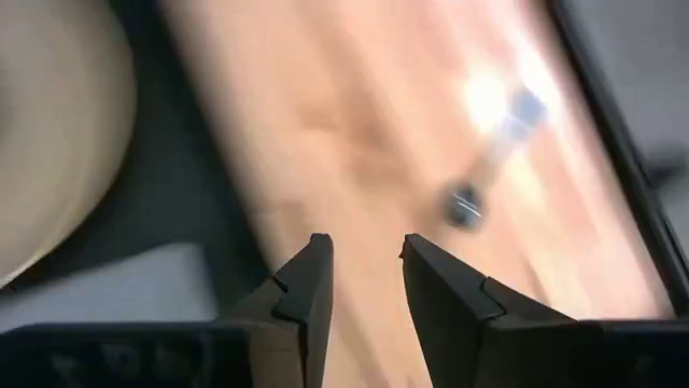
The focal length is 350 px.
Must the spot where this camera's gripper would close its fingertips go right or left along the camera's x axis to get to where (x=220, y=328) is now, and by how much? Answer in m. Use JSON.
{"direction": "left", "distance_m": 0.023}

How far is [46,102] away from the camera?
0.25 metres

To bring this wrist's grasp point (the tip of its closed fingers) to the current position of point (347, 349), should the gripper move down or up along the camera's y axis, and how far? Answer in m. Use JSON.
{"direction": "down", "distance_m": 0.122}

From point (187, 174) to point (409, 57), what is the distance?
8.89 inches

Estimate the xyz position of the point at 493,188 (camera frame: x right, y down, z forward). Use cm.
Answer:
(14.5, -0.5, 33.7)

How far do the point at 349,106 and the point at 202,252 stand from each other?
0.598ft

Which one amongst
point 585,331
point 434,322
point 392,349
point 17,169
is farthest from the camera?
point 392,349

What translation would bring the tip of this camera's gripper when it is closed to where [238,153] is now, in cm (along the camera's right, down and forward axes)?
(-9.6, -5.1, 17.7)

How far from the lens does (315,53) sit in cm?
32.5

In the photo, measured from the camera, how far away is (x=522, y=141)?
351mm

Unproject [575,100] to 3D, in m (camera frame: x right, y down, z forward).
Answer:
(0.252, -0.100, 0.377)

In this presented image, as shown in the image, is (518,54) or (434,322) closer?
(434,322)

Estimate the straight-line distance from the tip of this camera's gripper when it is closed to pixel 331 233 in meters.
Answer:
0.21

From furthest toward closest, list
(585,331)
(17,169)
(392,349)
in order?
(392,349) → (17,169) → (585,331)

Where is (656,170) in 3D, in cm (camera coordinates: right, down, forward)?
(36.4, -2.6, 40.3)

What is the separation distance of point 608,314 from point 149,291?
444 mm

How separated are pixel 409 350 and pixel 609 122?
0.33 m

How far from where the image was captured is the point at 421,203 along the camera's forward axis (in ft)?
1.13

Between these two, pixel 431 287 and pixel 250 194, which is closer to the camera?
pixel 431 287

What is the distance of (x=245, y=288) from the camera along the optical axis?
289mm

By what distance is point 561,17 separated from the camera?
37.7 cm

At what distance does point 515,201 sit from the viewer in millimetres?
342

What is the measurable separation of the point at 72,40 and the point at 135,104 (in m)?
0.06

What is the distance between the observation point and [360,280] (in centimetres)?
32.2

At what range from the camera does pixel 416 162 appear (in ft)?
1.10

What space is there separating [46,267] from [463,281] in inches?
11.56

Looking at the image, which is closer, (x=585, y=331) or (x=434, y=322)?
(x=585, y=331)
